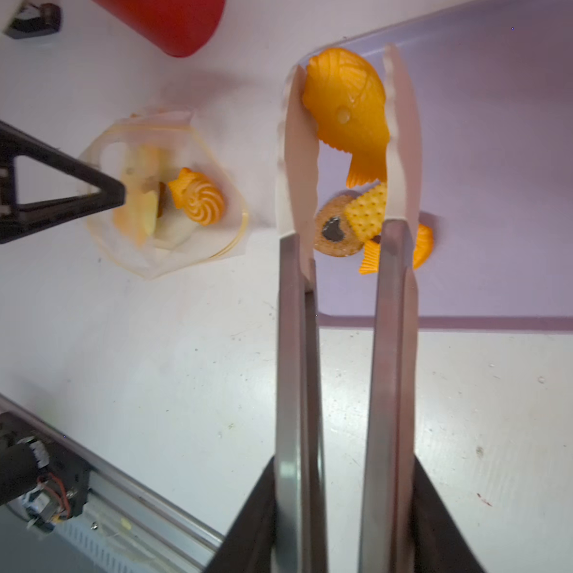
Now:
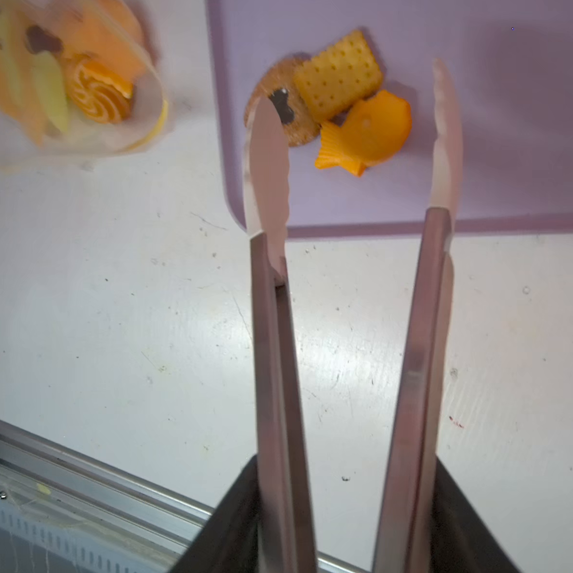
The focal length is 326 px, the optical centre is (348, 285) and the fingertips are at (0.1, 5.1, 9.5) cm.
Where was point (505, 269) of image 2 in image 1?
[521, 360]
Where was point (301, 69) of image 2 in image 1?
[349, 205]
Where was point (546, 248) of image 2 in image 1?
[556, 345]
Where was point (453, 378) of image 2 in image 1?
[479, 456]
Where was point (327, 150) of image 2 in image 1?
[368, 261]
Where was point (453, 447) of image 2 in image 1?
[482, 525]
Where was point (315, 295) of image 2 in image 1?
[357, 371]
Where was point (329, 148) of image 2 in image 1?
[370, 260]
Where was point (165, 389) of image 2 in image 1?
[231, 444]
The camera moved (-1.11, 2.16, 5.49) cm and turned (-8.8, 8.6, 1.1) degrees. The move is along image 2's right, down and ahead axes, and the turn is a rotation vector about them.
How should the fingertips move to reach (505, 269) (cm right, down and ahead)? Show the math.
Match in image 1: (521, 360)
Lens distortion: small
Corrected for the turn = (521, 360) rotated by (8.8, -8.6, -1.1) degrees = (460, 303)
Disparity in x = 460 - 505 = -45 px
Pixels from centre = 460 - 348 = 112 px
Depth = (focal length * move right - pixels from centre * move ahead) / disparity = (326 * (-1.11) - 112 * 5.49) / (-45) = (-361.86 - 614.88) / (-45) = -976.74 / (-45) = 21.7 cm
Right of the camera = (x - centre x) * depth / focal length = (505 - 348) * 21.7 / 326 = 10.5 cm
Down from the camera = (y - centre y) * depth / focal length = (269 - 285) * 21.7 / 326 = -1.1 cm
From the fingertips = (right, down, depth) - fingertips = (10.5, -1.1, 21.7) - (0.1, 5.1, 9.5) = (10.4, -6.2, 12.2) cm
Between the fingers? no
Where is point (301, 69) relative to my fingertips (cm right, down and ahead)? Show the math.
Match in image 1: (349, 205)
Lens distortion: small, but non-square pixels can throw off triangulation
Estimated depth ~ 21.1 cm
Right of the camera ~ -3.1 cm
Down from the camera ~ -13.1 cm
From the fingertips = (right, down, depth) - fingertips = (-3.1, -13.1, 21.1) - (0.1, 5.1, 9.5) = (-3.2, -18.2, 11.6) cm
Between the fingers? no
